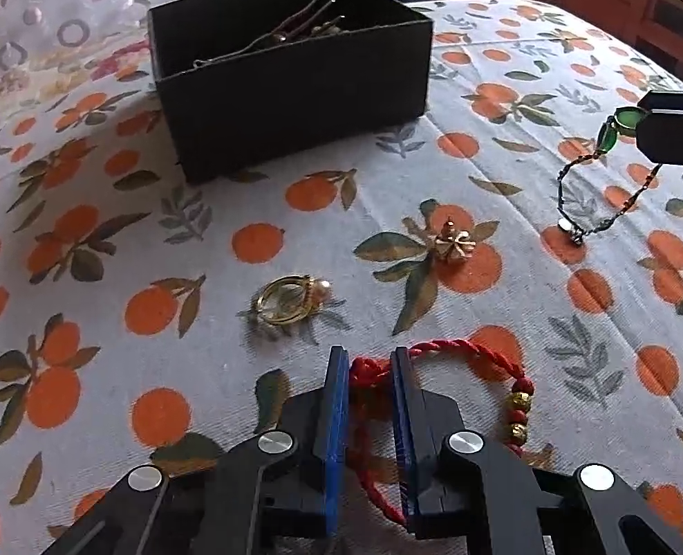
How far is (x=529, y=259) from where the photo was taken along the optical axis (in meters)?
0.155

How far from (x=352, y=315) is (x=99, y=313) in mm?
99

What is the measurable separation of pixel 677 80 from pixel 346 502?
41.8 centimetres

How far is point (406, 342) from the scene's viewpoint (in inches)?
5.39

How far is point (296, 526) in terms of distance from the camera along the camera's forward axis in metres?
0.068

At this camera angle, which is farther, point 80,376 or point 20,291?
point 20,291

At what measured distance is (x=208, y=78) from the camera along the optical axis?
0.148 m

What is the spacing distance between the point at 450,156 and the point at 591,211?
0.072 metres

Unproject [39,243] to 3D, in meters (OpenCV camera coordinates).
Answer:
(-0.150, -0.015, 0.171)

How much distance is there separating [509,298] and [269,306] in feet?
0.282

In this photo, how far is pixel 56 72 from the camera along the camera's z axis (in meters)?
0.910

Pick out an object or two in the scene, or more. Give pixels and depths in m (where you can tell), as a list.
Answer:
- orange-print bedspread [682, 407]: 0.112 m
- black box [302, 117]: 0.181 m
- gold ring [288, 300]
- red cord bracelet [482, 356]

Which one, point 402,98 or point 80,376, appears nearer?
point 80,376

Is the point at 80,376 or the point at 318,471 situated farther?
the point at 80,376

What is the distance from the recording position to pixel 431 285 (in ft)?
0.492

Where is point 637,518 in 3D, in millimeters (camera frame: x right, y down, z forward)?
(49, 42, 51)

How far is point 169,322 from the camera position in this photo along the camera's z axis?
0.475 feet

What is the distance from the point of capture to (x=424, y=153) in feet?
0.638
